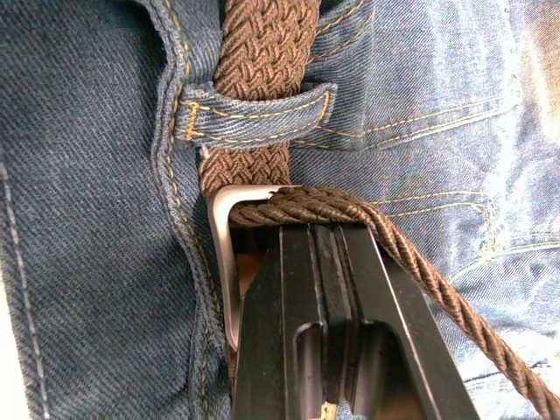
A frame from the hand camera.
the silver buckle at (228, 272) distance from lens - 8cm
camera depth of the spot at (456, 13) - 18cm
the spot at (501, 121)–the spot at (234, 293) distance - 21cm
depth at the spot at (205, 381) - 9cm
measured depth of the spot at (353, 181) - 13cm
